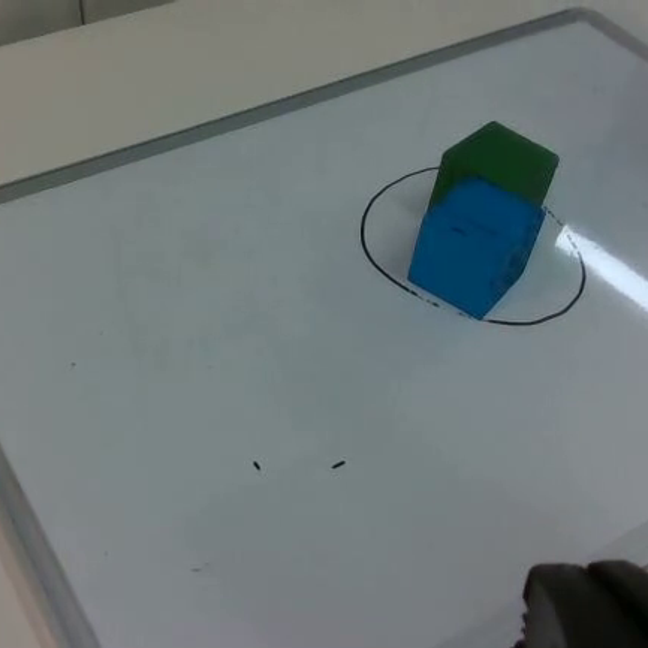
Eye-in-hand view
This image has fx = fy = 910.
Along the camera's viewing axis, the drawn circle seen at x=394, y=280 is 54 centimeters out.
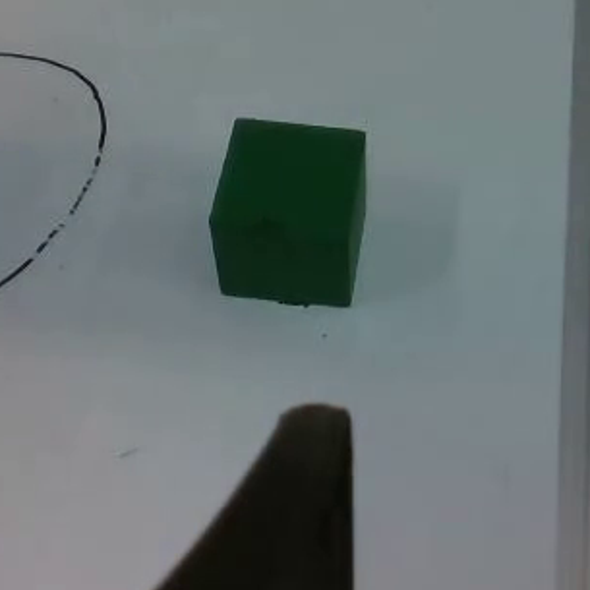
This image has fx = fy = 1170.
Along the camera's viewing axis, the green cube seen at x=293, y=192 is 42 centimeters out.
